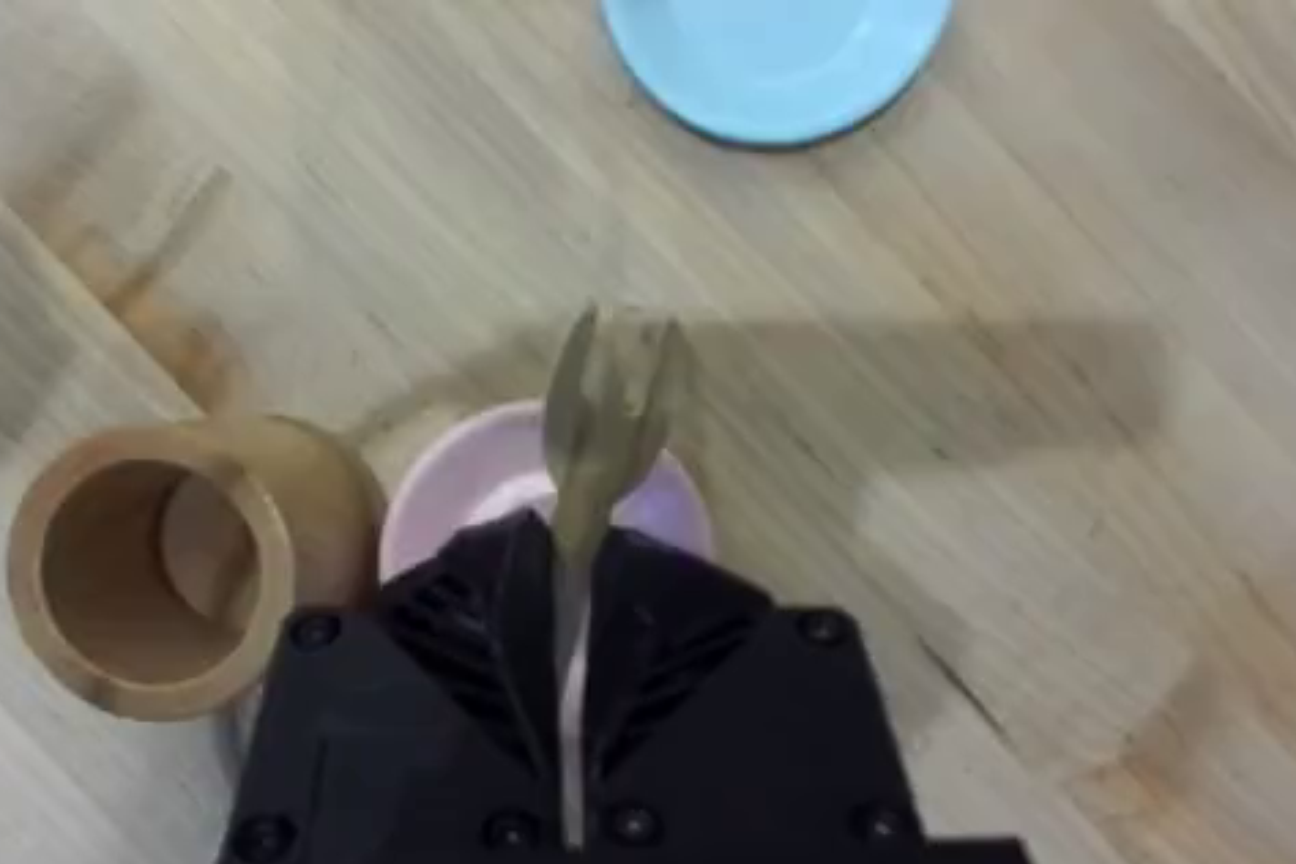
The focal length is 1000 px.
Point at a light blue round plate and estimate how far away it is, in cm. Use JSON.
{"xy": [775, 72], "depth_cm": 23.0}
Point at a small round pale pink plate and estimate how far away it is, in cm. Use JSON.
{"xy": [477, 477], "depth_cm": 23.8}
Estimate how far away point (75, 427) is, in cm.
25.1
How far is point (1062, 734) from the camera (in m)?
0.241
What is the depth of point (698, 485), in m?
0.242
